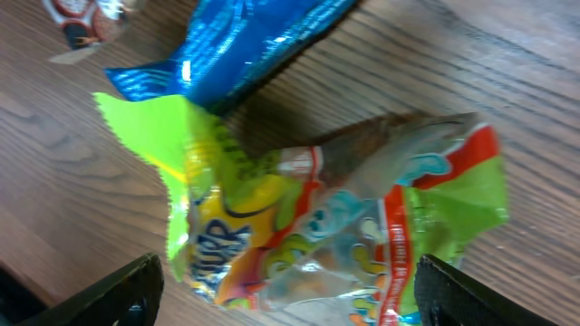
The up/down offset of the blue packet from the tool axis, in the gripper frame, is 7 cm up.
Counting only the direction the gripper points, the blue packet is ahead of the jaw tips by 5 cm.
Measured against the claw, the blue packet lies left.
